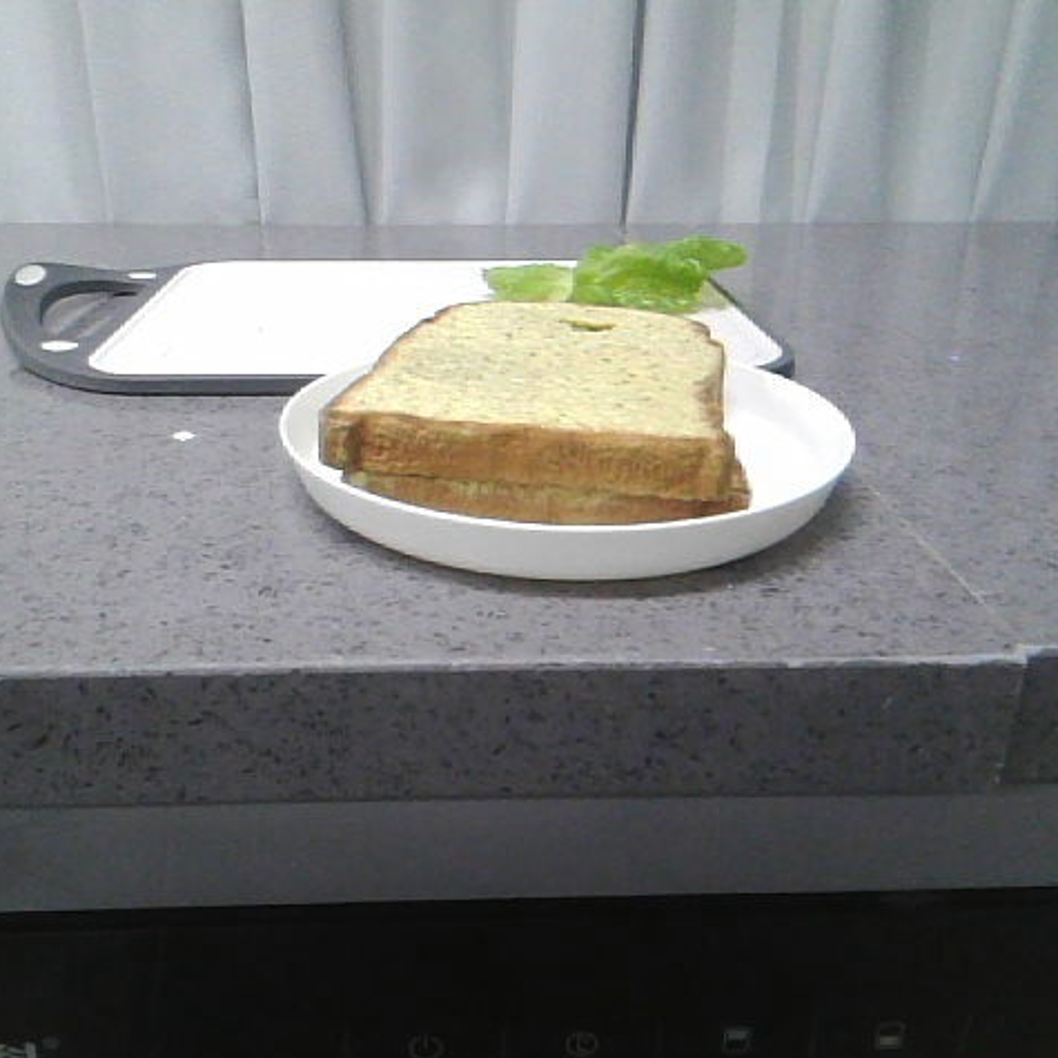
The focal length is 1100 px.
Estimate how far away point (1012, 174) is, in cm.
83.9
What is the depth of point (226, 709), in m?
0.263
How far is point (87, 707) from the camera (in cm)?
26.1
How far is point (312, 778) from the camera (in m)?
0.272
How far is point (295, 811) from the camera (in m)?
0.300
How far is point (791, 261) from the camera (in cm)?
87.5
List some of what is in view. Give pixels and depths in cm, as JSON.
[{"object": "green lettuce leaf", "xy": [662, 270], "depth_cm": 54.2}, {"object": "white round plate", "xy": [785, 435], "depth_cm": 38.3}]
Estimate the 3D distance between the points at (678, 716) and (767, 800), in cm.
5.9
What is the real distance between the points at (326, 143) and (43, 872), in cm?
63.9
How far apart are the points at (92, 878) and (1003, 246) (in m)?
0.830
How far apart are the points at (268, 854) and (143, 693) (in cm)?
7.1
